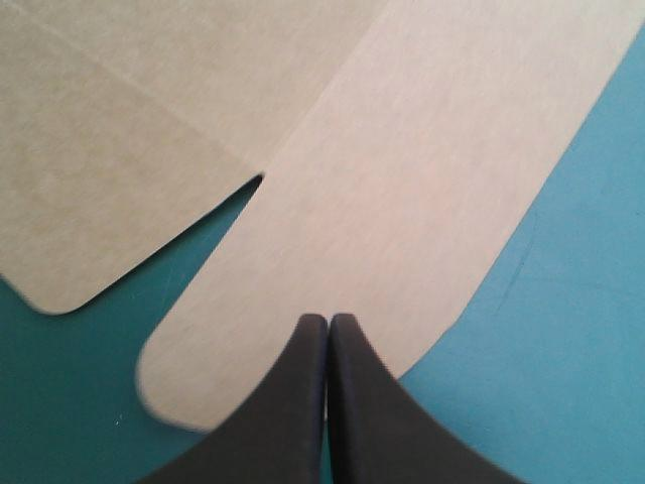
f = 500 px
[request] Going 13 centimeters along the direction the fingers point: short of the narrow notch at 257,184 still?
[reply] no
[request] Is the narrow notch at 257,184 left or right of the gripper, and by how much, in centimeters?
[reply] 2.9 centimeters to the left or so.
